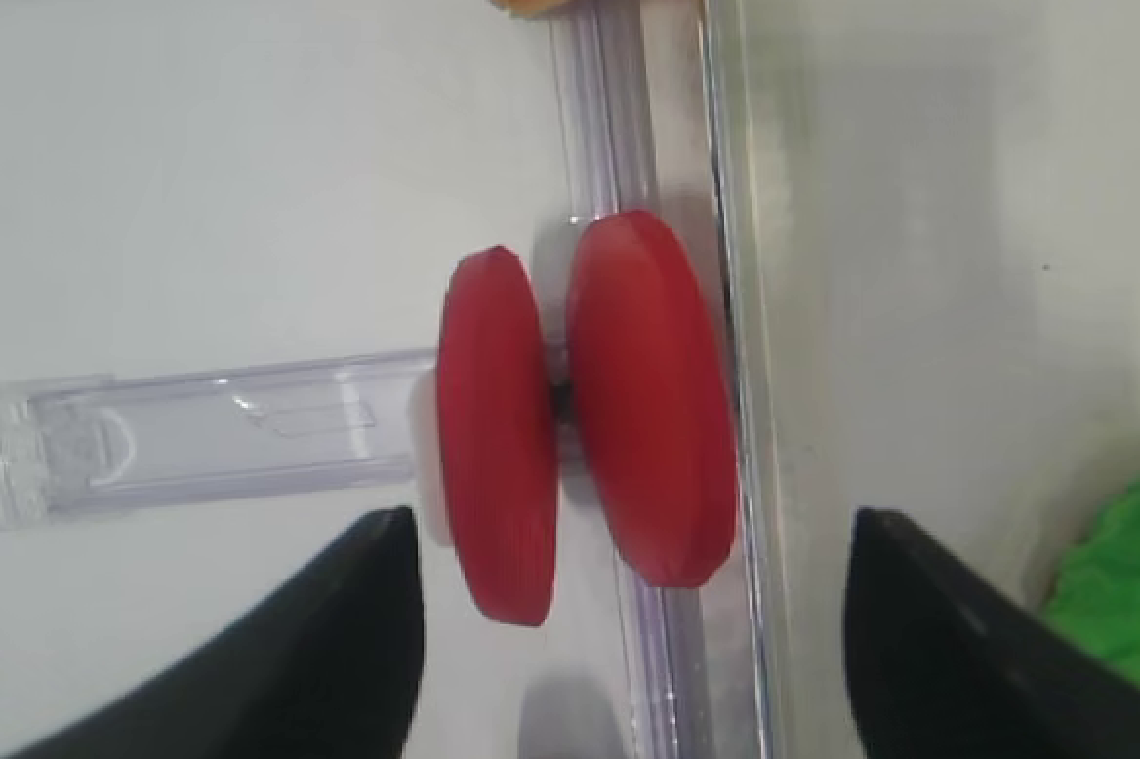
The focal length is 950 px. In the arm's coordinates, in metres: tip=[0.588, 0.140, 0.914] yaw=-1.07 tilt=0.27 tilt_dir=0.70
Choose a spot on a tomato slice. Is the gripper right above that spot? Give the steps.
Tomato slice: pixel (496, 422)
Going straight down, the gripper lands at: (645, 447)
Gap right in the image ≈ -0.028 m
Gap up in the image ≈ 0.004 m
Image right, in the arm's axes = (cos(yaw), sin(yaw)) = (cos(-1.07), sin(-1.07)) = (0.480, -0.877)
Image up, in the arm's axes = (-sin(yaw), cos(yaw)) = (0.877, 0.480)
Move = gap right × image right + gap up × image up = -0.028 × (0.480, -0.877) + 0.004 × (0.877, 0.480) = (-0.010, 0.026) m
Target = tip + move = (0.588, 0.140) + (-0.010, 0.026) = (0.578, 0.166) m
Distance to move = √((-0.010)² + 0.026²) = 0.028 m
Lined up (within 0.02 m)? 0.028 ≥ 0.02, so no
